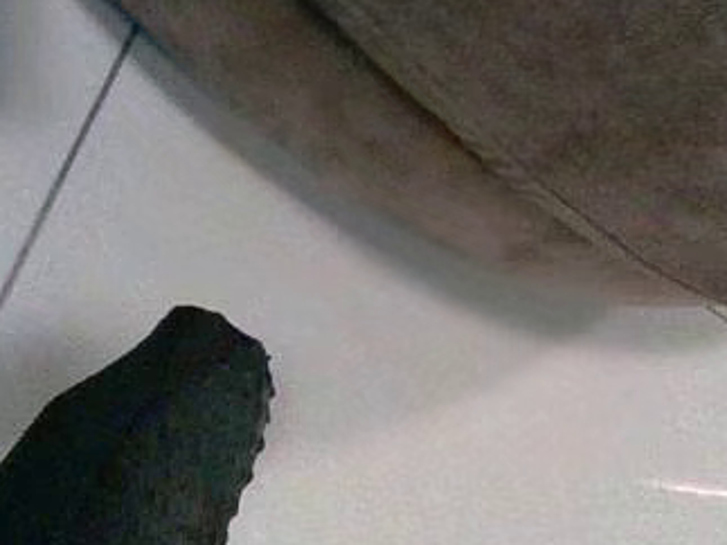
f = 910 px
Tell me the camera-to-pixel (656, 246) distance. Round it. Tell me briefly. I'd estimate 29 cm.
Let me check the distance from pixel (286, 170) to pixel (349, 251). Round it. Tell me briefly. Best guess: 6 cm.
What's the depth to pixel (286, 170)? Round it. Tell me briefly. The camera is 50 cm from pixel (286, 170).
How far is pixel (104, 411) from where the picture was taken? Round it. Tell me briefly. That's 8 cm.
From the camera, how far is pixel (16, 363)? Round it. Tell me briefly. Depth: 43 cm.
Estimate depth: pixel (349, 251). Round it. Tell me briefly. Roughly 51 cm.
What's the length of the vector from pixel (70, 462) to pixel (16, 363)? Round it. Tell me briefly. Best guess: 38 cm.
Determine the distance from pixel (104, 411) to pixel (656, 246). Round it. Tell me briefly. Approximately 24 cm.
